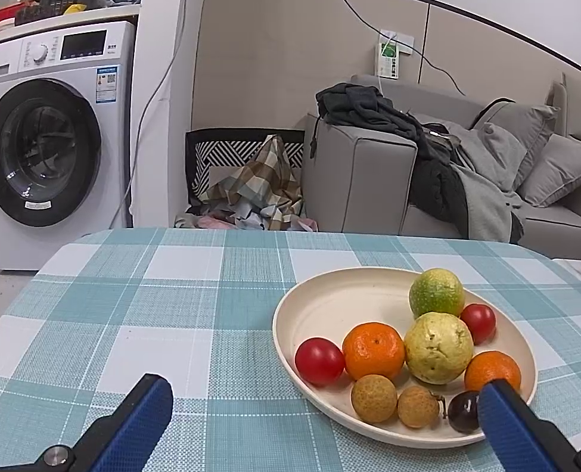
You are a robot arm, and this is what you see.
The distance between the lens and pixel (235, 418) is 19.6 cm.
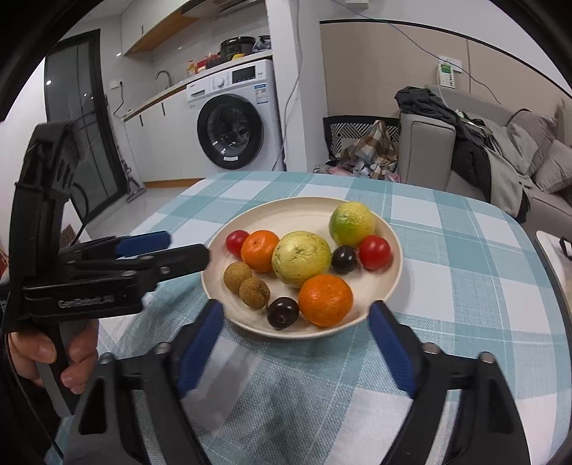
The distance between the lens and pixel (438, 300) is 17.2 cm.
